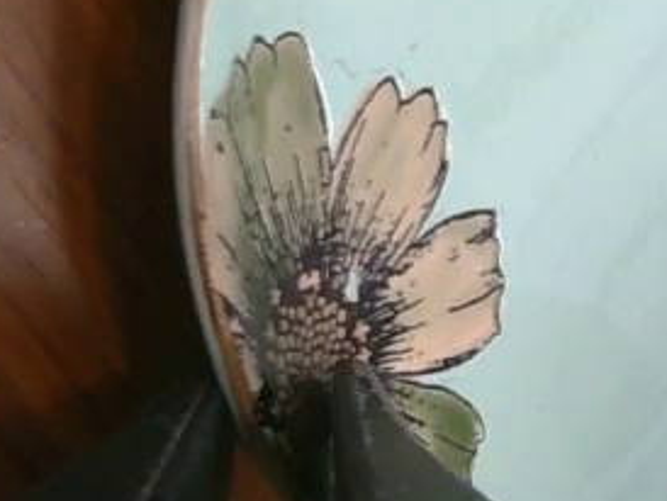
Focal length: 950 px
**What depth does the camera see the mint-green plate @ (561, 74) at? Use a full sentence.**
From where the picture was taken, the mint-green plate @ (561, 74) is about 7.5 in away.

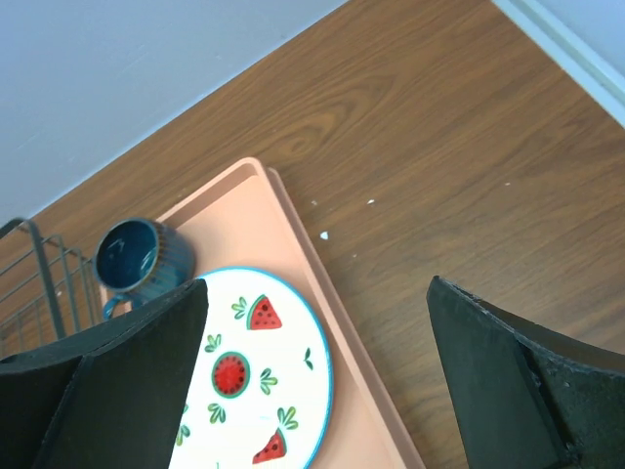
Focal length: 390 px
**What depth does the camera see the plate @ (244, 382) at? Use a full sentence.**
From where the picture was taken, the plate @ (244, 382) is about 13.3 in away.

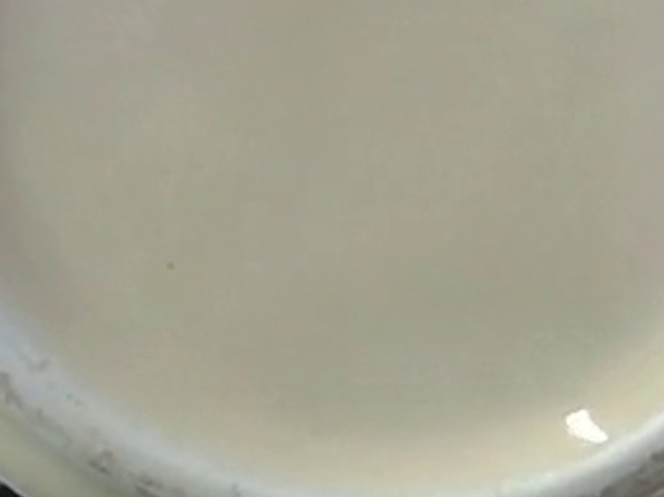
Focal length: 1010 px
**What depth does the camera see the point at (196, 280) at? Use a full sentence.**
From where the picture was taken, the point at (196, 280) is about 3.1 in away.

